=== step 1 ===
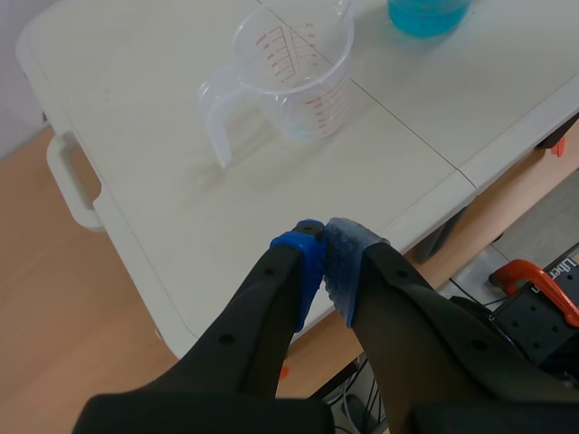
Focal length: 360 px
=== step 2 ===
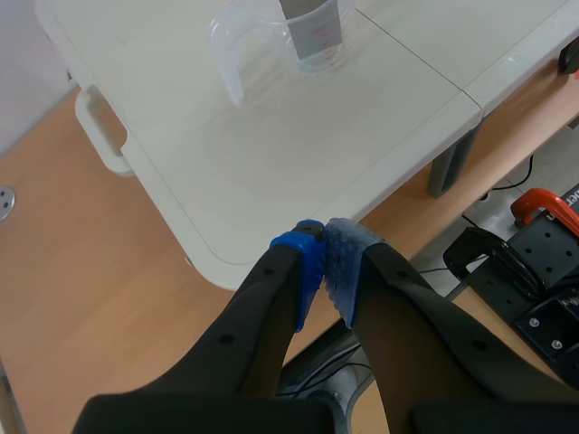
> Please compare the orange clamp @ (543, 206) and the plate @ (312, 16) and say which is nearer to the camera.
the plate
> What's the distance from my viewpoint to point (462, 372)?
approx. 6.1 centimeters
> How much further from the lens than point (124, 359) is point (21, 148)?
approx. 18.9 centimeters
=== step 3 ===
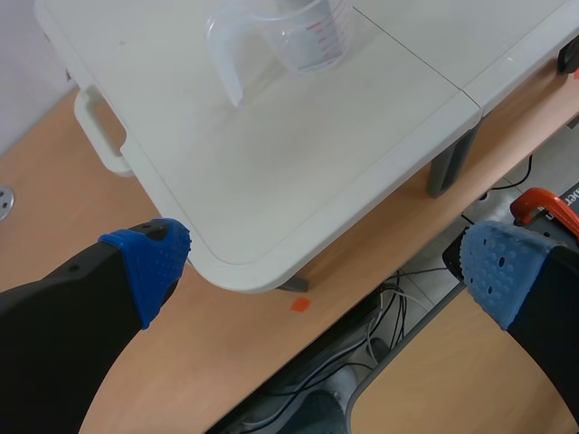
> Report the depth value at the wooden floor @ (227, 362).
approx. 51.4 centimeters
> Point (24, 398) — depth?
approx. 6.1 centimeters
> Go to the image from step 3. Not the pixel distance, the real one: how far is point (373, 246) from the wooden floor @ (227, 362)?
approx. 26.9 centimeters
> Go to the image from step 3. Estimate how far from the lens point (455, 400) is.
approx. 42.8 centimeters
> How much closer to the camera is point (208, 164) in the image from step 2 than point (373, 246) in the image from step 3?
15.8 centimeters
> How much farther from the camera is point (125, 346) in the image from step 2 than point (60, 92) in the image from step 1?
15.3 centimeters
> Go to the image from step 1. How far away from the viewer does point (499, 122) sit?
approx. 29.4 centimeters
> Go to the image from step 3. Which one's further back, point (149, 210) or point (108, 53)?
point (149, 210)
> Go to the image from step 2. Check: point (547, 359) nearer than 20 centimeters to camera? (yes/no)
no
